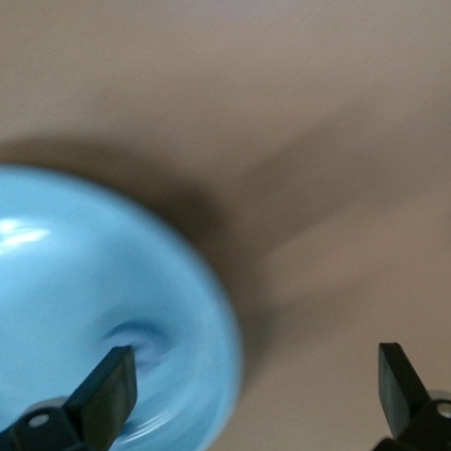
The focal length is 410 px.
jaw tip to the plate at (62, 272) distance: 11 centimetres
